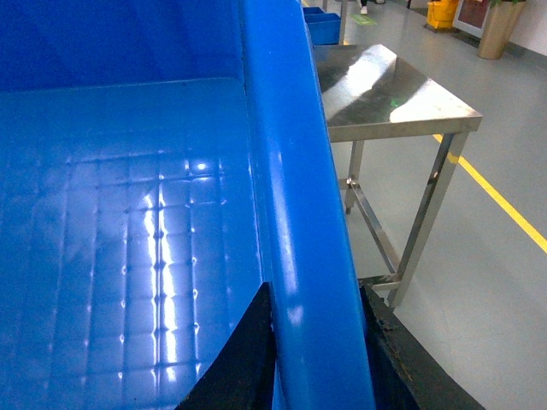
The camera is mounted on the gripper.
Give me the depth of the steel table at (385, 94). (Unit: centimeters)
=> That's 86.5 cm.
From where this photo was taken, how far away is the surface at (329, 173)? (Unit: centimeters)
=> The surface at (329, 173) sits about 7.8 cm away.
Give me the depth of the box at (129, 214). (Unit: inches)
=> 9.3 in or so.
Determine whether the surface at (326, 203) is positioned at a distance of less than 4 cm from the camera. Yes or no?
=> no
